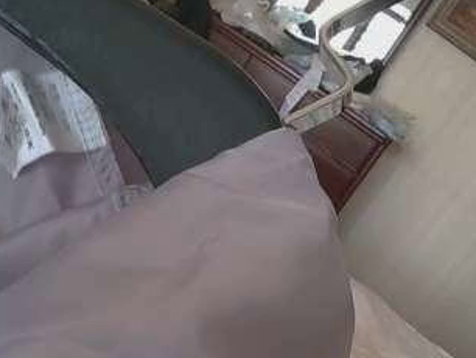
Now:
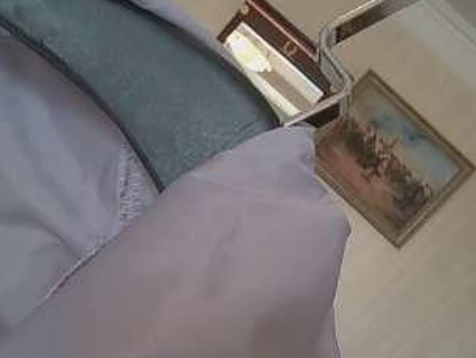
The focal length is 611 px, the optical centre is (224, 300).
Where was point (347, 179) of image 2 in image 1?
out of view
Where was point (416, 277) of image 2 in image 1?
out of view
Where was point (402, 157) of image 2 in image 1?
out of view
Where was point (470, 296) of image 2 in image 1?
out of view
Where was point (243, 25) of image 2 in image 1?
out of view
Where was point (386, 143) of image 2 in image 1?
out of view
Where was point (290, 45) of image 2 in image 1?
out of view
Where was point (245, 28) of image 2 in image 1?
out of view
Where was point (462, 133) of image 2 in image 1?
out of view
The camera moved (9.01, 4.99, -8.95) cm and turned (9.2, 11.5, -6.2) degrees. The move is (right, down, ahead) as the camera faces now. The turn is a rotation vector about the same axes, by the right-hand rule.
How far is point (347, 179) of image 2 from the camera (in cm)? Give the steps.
Match in image 1: out of view, so can't triangulate
Depth ≈ 345.9 cm
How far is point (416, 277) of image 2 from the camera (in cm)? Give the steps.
Match in image 1: out of view, so can't triangulate
Depth ≈ 350.0 cm
